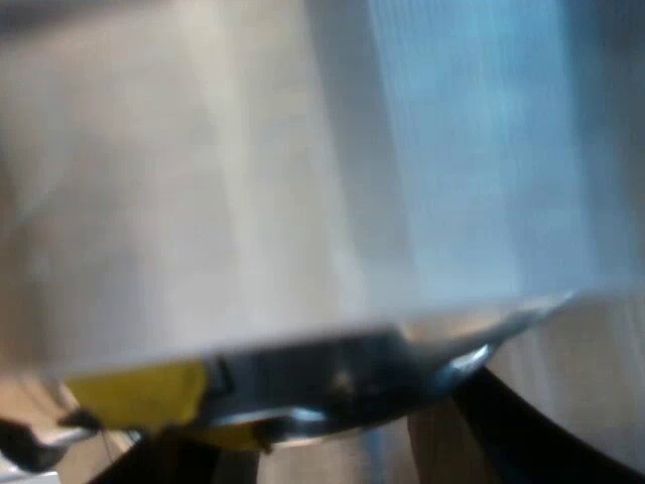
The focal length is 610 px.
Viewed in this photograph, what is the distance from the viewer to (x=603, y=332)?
40.1 centimetres
